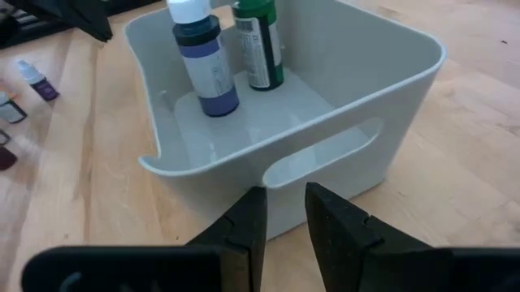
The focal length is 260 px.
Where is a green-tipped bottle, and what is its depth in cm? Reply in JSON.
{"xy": [262, 72], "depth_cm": 23.4}
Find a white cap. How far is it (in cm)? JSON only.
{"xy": [31, 74], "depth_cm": 29.4}
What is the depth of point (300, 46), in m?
0.23
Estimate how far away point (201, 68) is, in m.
0.20
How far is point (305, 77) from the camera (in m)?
0.25
